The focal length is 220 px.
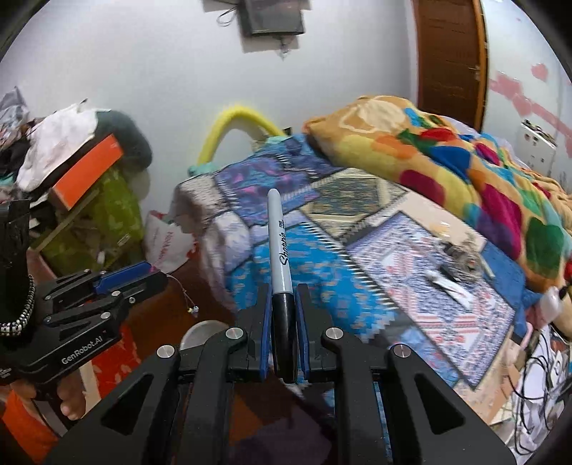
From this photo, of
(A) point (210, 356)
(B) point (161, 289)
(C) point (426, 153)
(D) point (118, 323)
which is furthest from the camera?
(C) point (426, 153)

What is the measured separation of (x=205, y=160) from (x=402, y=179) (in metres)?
1.007

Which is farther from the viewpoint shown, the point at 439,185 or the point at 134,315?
the point at 134,315

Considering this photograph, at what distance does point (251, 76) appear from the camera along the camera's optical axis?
1026 millimetres

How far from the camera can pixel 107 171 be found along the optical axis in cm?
53.5

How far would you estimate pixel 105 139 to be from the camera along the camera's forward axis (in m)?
0.480

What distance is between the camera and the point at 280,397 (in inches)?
22.35

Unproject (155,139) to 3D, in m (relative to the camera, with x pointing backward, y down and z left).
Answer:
(-0.921, -0.497, 0.633)

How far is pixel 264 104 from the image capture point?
118.3cm

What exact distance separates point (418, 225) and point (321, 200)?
0.715 feet

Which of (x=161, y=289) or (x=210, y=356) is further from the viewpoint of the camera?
(x=161, y=289)

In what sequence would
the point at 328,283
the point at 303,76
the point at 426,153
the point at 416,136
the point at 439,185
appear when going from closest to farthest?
the point at 328,283, the point at 439,185, the point at 426,153, the point at 416,136, the point at 303,76

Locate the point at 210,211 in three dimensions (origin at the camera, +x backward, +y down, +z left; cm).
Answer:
(-44.8, -5.2, 14.5)

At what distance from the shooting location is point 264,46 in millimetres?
941

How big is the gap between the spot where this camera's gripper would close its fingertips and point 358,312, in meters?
0.203

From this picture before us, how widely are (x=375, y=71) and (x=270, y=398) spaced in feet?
8.080

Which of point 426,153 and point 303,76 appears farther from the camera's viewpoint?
point 303,76

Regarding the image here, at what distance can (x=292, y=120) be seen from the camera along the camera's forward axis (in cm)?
136.6

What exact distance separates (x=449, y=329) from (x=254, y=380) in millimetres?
313

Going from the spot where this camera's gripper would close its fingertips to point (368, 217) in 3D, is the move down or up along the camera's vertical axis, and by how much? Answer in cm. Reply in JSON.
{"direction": "up", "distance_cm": 7.4}

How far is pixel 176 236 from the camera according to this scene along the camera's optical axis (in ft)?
3.150

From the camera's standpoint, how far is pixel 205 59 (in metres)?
0.823

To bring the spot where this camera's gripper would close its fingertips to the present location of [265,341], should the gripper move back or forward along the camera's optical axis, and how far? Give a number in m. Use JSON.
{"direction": "back", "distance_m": 0.055}

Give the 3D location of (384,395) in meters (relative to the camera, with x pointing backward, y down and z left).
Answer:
(-0.055, 0.054, -0.036)

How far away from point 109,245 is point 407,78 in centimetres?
314.1

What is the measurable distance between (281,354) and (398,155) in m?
0.580

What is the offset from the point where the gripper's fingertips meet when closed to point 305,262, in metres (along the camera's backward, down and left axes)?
(-0.233, 0.006, -0.042)
